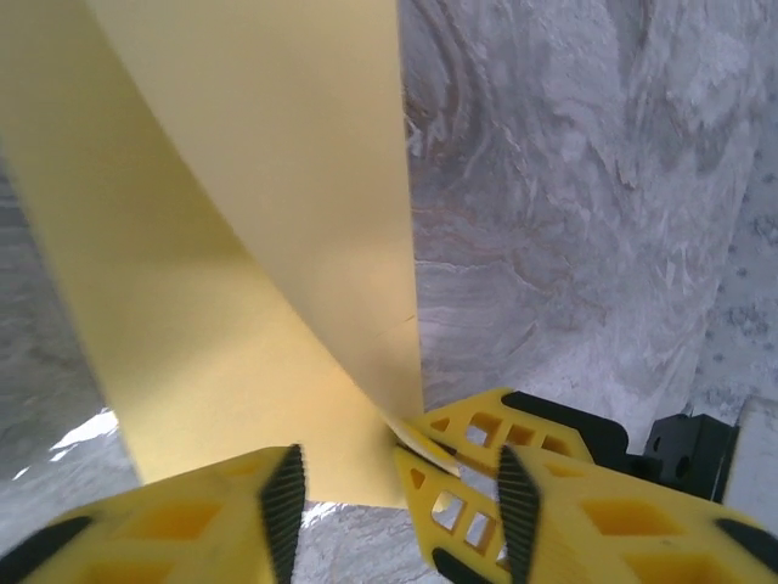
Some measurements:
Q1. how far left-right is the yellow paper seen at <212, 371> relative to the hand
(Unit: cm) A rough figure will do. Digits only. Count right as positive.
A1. -5

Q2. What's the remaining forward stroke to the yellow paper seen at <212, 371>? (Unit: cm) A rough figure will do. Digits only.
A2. 3

